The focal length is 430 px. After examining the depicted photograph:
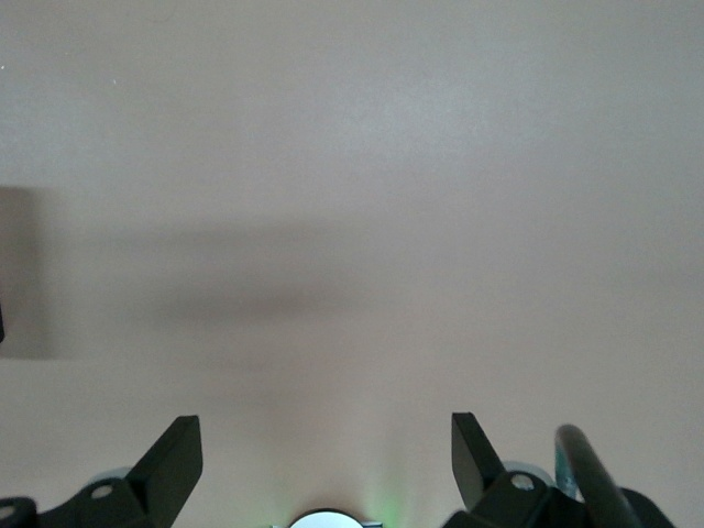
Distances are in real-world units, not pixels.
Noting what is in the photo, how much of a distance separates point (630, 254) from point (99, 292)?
30.07 inches

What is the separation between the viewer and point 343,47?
1.770ft

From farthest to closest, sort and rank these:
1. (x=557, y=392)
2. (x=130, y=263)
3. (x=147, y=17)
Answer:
(x=557, y=392) → (x=130, y=263) → (x=147, y=17)

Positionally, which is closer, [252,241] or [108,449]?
[252,241]

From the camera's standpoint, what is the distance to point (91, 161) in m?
0.565

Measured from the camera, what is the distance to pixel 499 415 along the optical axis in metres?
0.659

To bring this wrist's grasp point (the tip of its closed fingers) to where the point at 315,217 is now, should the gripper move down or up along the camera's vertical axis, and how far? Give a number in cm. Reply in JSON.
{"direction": "up", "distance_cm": 12.6}

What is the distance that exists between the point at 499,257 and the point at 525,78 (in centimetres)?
23.9

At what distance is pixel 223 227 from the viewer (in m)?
0.588

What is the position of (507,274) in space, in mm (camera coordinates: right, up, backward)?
(219, -12, -609)

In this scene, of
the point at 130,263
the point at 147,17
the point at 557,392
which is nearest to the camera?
the point at 147,17

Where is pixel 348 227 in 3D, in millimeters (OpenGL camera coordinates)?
(-9, 53, -591)

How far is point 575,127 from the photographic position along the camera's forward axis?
1.855ft

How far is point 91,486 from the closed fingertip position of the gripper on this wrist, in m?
0.080

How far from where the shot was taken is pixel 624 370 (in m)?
0.646

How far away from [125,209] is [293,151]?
24.4cm

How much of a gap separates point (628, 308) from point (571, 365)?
0.387ft

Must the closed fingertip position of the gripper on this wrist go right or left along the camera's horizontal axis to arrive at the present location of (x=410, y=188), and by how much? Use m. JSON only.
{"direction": "right", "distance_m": 0.087}

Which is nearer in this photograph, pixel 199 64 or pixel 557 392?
pixel 199 64

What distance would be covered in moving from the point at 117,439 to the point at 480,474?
2.336 ft

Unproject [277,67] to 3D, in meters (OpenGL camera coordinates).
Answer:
(-0.099, 0.254, -0.544)

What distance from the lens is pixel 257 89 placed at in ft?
1.801

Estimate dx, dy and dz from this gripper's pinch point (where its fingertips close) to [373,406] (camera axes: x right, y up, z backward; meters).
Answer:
(0.039, -0.156, -0.489)

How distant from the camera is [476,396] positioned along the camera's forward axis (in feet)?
2.138

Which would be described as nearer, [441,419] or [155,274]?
[155,274]

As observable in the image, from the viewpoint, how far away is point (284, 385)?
642 mm

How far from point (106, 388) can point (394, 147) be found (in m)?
0.555
